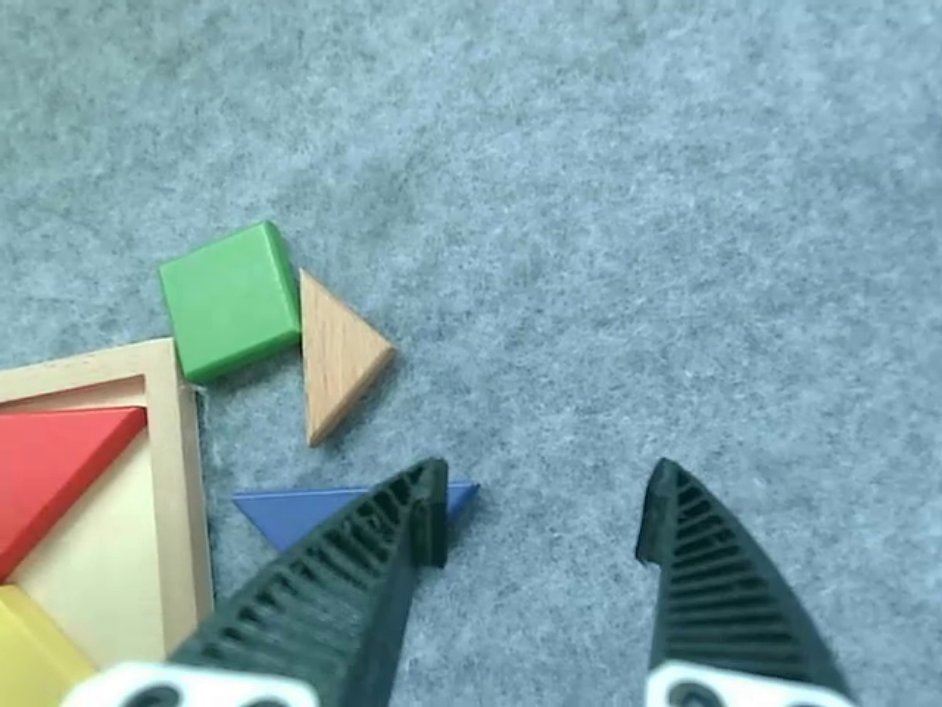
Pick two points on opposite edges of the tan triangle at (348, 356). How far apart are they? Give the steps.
Real size ≈ 2.4 cm
Endpoints: (304, 358), (395, 354)
Size in pixels = √((395 − 304)² + (358 − 354)²) = 91 px
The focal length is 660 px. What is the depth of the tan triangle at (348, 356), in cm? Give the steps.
Depth = focal length × real size / size in pixels = 660 × 2.4 / 91 = 17.4 cm
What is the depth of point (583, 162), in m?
0.18
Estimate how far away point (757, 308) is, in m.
0.17
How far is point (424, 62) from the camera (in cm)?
19.5
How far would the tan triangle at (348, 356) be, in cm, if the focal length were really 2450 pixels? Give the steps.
Depth = focal length × real size / size in pixels = 2450 × 2.4 / 91 = 64.6 cm
